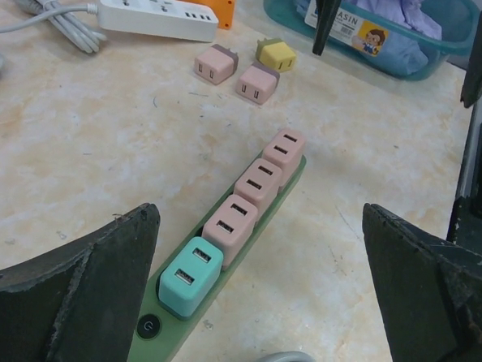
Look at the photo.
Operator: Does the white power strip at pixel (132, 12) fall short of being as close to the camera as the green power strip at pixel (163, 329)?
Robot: yes
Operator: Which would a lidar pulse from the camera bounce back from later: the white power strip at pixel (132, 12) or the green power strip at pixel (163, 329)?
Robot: the white power strip
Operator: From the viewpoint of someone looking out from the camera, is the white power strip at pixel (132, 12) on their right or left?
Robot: left
